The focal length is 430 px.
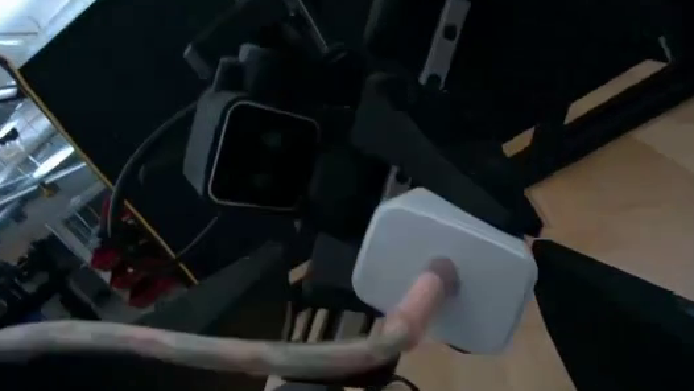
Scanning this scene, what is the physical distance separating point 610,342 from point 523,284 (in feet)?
0.07

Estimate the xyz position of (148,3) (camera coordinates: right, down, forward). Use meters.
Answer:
(-0.534, -0.518, 1.158)

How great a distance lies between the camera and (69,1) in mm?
3547

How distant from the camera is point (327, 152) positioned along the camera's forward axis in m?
0.18

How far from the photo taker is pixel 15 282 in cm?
269.7

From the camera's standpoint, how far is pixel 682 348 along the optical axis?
0.06m

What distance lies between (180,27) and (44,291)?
251.4 cm

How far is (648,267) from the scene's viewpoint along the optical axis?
0.33 meters

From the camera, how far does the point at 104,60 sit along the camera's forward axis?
1253 millimetres

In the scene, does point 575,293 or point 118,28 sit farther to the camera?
point 118,28

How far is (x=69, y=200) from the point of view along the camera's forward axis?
433.1cm

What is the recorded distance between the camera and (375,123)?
0.494 ft

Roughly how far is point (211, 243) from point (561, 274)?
1427mm

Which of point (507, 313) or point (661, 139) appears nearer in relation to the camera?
point (507, 313)

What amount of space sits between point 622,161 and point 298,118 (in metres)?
0.43

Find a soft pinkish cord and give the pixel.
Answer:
[182, 354]

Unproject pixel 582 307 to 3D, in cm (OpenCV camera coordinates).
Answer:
(4.7, 2.2, 8.2)

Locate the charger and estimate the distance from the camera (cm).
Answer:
(445, 274), 9.9 cm

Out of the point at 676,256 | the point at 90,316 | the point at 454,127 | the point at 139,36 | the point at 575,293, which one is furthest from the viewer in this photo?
the point at 90,316
